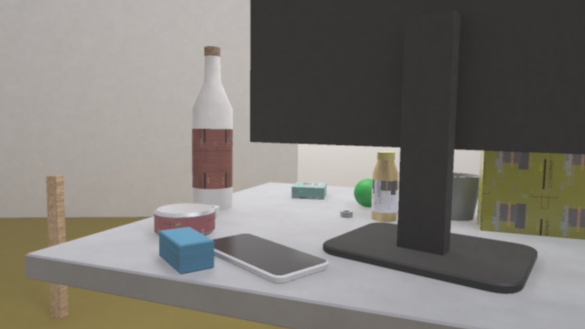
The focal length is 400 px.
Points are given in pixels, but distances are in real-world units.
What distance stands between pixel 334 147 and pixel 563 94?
972 millimetres

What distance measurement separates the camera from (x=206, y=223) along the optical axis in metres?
0.552

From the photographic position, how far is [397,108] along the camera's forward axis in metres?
0.497

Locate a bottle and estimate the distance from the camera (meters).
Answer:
(384, 188), 0.653 meters

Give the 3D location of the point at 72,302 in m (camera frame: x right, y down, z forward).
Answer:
(-1.020, 0.642, 1.846)

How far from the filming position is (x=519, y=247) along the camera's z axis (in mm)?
484

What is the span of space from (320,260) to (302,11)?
0.357 meters

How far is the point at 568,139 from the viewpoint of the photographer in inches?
15.48

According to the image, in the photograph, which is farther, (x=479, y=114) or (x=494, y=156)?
(x=494, y=156)

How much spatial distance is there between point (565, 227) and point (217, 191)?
552 mm

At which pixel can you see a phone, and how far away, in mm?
[267,258], 436 mm

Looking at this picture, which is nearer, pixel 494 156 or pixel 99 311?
pixel 494 156

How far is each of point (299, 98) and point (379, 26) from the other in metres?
0.151

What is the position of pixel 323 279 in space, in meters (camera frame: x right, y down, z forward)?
(0.031, 0.115, 0.397)

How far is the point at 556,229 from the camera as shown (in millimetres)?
572

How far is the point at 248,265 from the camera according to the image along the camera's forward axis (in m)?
0.416

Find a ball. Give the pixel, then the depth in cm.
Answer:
[363,192], 75.8 cm

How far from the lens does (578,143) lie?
1.275 feet

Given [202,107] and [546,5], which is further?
[202,107]

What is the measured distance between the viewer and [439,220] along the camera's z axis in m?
0.448

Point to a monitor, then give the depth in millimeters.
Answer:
[449,103], 433 millimeters
